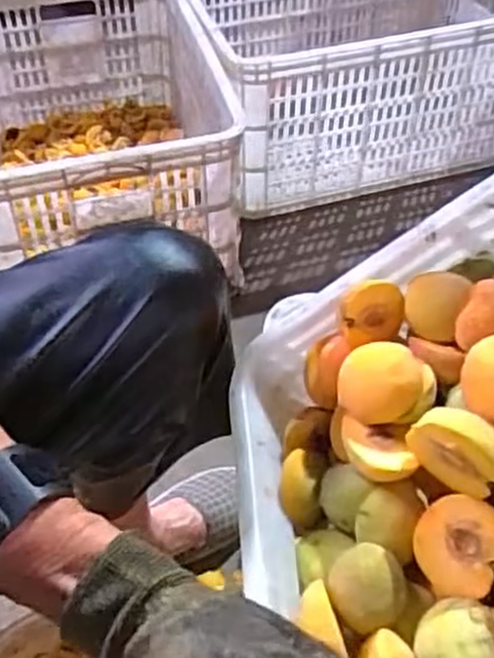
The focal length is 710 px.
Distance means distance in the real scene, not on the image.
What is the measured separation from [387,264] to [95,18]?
84.5 cm

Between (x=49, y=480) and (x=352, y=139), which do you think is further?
(x=352, y=139)

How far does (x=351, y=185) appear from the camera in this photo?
117.2cm

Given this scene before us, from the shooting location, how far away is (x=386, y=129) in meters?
1.069

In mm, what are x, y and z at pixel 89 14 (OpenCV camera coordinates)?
(-261, -519, 1105)

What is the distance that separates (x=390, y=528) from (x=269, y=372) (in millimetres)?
151

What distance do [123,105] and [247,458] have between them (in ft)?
2.950

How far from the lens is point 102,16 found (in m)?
1.111

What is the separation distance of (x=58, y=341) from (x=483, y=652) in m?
0.292

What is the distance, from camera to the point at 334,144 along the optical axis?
3.519ft

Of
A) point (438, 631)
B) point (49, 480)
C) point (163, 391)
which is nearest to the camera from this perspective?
point (49, 480)

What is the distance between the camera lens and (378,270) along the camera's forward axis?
0.503 m

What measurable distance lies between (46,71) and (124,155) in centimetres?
50.0

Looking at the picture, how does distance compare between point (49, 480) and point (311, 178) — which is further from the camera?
point (311, 178)

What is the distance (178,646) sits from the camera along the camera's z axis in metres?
0.301

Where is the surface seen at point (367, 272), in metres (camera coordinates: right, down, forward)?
(0.085, -0.041, 0.505)

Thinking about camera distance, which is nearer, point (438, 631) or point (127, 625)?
point (127, 625)

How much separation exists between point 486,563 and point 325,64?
0.693 metres

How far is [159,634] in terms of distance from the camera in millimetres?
309

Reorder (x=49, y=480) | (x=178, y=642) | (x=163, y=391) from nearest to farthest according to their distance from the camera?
(x=178, y=642) < (x=49, y=480) < (x=163, y=391)

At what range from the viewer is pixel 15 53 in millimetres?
1123

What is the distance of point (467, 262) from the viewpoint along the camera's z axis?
499 mm

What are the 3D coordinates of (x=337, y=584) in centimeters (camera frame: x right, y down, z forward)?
(5.3, 14.9, 45.7)
